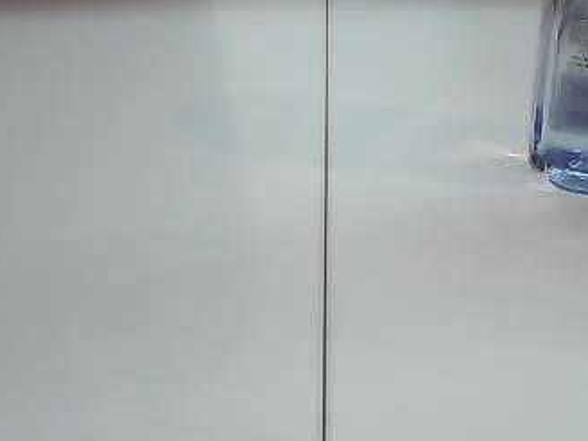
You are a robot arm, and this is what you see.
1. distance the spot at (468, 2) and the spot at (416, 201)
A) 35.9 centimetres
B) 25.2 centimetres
B
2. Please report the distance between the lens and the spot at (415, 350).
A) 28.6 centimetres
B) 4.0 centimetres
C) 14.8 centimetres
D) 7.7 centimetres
A
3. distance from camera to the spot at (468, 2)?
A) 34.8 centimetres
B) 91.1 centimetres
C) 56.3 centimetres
C
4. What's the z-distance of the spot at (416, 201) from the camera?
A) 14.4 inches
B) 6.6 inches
A
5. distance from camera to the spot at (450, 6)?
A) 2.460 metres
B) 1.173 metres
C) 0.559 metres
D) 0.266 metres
C
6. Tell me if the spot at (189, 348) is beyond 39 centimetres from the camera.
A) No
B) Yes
A
